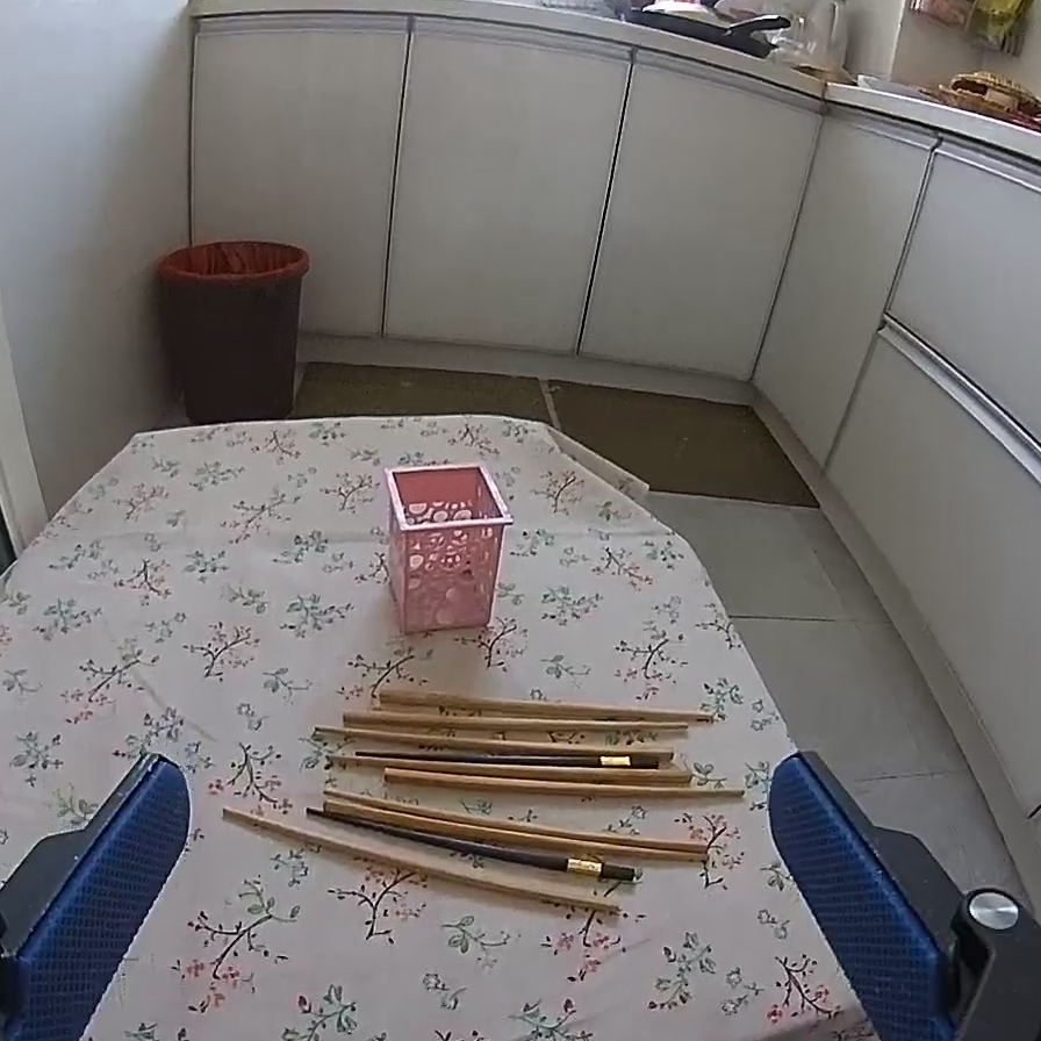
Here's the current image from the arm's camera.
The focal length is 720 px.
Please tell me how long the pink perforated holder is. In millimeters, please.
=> 121
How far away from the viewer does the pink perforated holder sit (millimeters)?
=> 501
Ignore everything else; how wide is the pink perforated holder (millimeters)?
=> 78
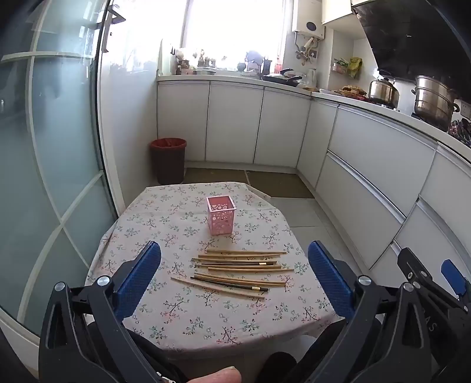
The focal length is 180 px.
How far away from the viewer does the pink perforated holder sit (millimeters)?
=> 547
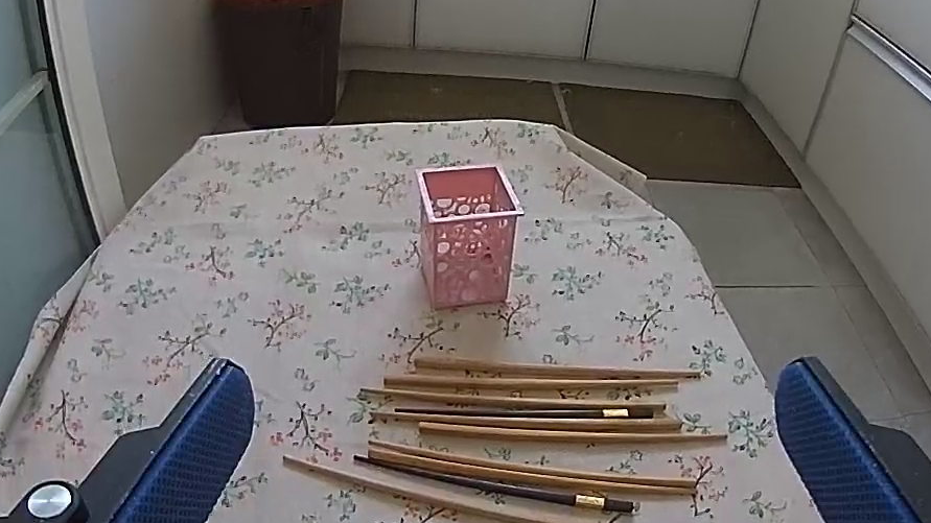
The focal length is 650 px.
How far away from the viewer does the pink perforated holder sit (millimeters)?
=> 540
